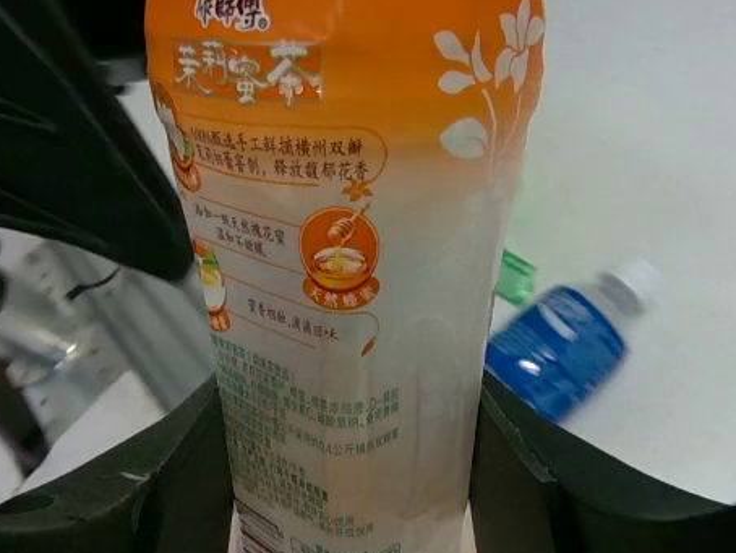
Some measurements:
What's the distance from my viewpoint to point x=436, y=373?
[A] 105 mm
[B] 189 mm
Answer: [A]
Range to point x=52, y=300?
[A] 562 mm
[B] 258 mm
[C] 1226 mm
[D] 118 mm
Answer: [A]
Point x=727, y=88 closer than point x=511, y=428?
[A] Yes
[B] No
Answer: [B]
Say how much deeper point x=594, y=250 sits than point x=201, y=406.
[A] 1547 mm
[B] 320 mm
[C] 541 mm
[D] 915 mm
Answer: [B]
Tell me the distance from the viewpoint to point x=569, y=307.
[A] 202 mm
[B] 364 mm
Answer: [B]
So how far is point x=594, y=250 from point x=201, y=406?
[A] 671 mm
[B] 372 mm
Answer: [B]
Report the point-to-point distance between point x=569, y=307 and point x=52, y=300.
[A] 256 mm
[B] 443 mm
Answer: [B]
